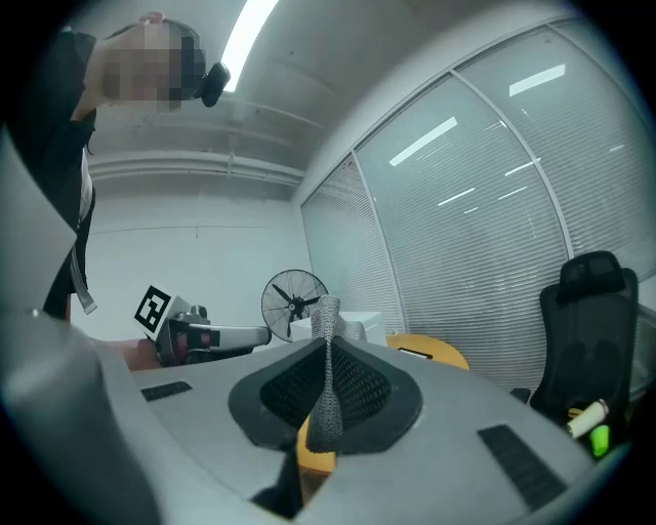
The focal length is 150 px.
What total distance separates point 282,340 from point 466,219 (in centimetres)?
198.1

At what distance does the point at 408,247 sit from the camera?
3.316 feet

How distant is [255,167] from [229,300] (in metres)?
1.583

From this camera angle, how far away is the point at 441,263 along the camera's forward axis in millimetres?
840

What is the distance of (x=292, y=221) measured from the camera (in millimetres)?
2200

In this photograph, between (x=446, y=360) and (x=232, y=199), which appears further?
(x=232, y=199)

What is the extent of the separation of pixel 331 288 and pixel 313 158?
166.4 centimetres

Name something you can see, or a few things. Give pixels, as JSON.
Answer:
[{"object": "cloth", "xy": [326, 377]}]

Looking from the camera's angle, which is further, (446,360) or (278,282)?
(278,282)

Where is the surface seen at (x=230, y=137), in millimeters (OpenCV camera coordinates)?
(-1404, -1752, 1628)

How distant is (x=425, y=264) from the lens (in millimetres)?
918

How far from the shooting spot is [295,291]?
159.0 cm

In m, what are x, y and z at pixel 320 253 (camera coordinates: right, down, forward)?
(-0.103, -0.088, 1.831)

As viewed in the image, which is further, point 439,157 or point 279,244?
point 279,244

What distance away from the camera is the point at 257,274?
173.6 cm

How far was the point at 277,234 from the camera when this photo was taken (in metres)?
2.017

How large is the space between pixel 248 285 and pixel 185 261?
76.5 cm

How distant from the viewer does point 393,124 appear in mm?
956
